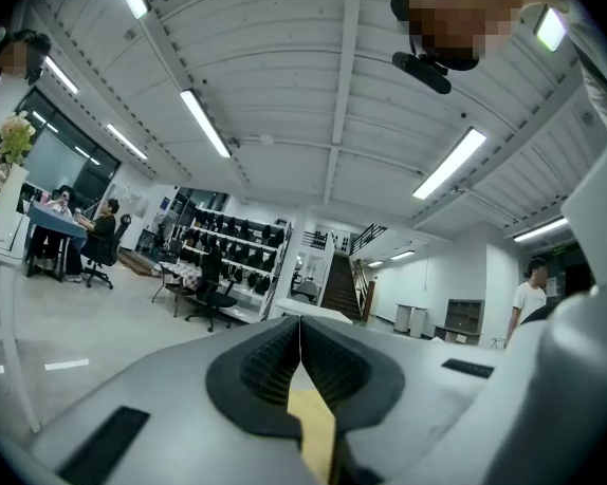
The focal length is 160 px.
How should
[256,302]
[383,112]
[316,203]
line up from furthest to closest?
[316,203] > [256,302] > [383,112]

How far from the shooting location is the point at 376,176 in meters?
2.402

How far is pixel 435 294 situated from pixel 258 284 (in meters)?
4.026

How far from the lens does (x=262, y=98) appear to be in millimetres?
1541

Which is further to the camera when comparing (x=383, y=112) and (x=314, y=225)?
(x=314, y=225)

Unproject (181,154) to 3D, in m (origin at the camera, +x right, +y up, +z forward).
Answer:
(-2.807, 2.024, 2.843)

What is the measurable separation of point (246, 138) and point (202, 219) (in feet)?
5.978

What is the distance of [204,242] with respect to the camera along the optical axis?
2.782 m

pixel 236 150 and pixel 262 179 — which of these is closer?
pixel 236 150

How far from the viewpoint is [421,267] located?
3.888 meters

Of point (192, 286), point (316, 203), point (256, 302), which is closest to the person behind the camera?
point (192, 286)

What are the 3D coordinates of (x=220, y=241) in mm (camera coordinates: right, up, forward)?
(-1562, 16, 2802)

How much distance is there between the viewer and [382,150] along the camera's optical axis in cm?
188.6

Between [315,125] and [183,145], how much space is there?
2.788 metres

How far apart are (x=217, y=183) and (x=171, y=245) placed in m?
2.173

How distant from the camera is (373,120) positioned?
1524 mm

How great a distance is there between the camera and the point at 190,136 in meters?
2.287

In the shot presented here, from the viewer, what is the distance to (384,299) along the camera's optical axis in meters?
5.191

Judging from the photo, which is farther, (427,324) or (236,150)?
(427,324)

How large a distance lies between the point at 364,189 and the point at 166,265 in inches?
141.81

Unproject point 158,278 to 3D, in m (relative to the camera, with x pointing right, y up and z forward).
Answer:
(-3.469, -0.883, 2.978)

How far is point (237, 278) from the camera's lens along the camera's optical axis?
8.617ft

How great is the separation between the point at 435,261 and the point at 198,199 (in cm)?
718.7
